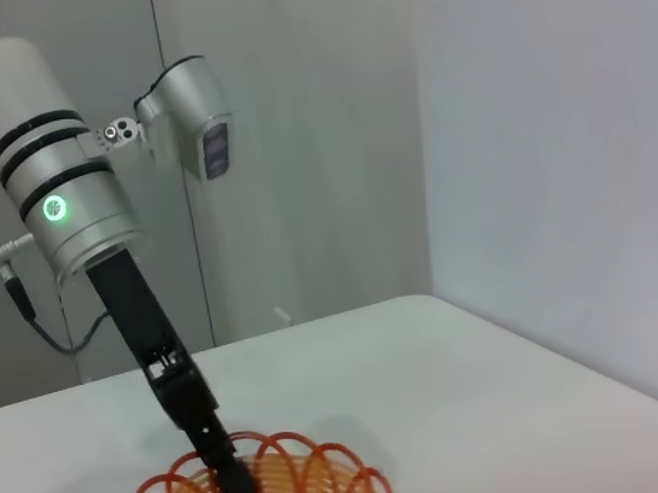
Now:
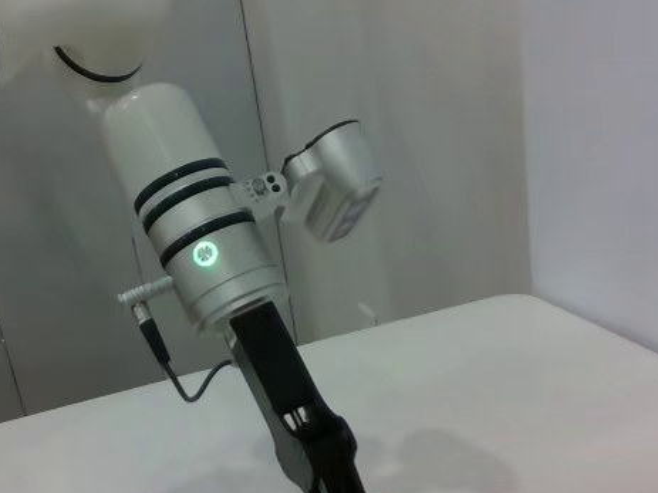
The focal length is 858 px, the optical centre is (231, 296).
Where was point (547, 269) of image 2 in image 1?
[444, 268]
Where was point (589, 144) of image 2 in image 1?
[478, 147]
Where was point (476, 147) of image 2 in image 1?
[380, 152]
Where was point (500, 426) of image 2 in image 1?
[398, 420]
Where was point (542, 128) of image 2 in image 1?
[436, 133]
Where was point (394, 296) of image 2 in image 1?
[307, 299]
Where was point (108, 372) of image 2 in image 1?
[23, 383]
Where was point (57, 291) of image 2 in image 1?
out of view
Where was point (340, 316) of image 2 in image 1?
[256, 320]
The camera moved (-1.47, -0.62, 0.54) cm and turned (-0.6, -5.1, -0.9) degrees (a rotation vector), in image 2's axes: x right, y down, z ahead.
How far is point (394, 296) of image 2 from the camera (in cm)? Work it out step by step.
Same point in image 1: (307, 299)
Lens distortion: small
With the camera's turn undone = (307, 299) rotated by (0.6, 5.1, 0.9) degrees = (385, 292)
Disparity in x = 385 - 394 = -9 px, too small to triangulate
Estimated depth ≈ 145.6 cm
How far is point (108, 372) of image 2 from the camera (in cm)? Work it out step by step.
Same point in image 1: (23, 383)
Lens distortion: small
With the camera's turn undone = (23, 383) rotated by (0.6, 5.1, 0.9) degrees = (101, 370)
Disparity in x = 101 - 108 = -7 px, too small to triangulate
Estimated depth ≈ 204.0 cm
